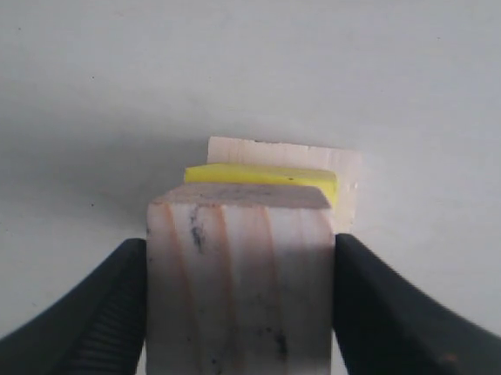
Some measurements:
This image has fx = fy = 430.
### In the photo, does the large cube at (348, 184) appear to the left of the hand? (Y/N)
N

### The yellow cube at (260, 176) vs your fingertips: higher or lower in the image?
higher

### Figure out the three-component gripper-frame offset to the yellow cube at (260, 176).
right by 1 cm; up by 0 cm; forward by 5 cm

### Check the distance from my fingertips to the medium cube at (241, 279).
1 cm

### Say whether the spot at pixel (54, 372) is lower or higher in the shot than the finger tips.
lower

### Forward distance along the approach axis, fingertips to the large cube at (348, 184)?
9 cm

